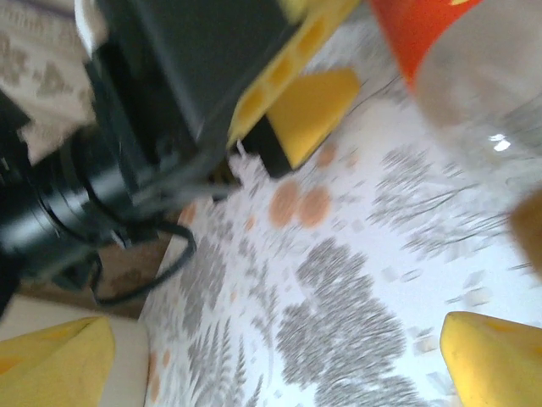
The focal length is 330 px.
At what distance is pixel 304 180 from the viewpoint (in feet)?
0.83

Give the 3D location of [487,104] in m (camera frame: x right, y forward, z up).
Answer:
(0.095, 0.145, 0.044)

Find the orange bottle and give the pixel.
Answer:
(440,42)

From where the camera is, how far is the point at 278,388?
0.20 m

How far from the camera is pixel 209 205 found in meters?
0.42

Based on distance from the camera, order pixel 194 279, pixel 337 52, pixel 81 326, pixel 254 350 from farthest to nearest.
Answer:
pixel 194 279, pixel 337 52, pixel 254 350, pixel 81 326

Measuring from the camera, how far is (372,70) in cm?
22.3

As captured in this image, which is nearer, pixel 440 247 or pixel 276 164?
pixel 440 247

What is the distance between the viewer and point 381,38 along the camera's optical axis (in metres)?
0.22

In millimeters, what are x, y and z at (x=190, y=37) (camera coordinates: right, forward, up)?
(-20, 77, 39)

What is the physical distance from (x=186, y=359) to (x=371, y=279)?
24.6cm

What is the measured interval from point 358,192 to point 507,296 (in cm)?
9.6

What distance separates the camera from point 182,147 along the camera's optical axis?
84 millimetres

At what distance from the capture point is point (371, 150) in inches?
7.86

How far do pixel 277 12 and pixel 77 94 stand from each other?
1.653ft

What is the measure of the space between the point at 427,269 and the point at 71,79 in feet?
1.71

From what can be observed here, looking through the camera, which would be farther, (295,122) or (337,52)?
(337,52)

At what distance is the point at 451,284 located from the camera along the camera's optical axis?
0.441 feet
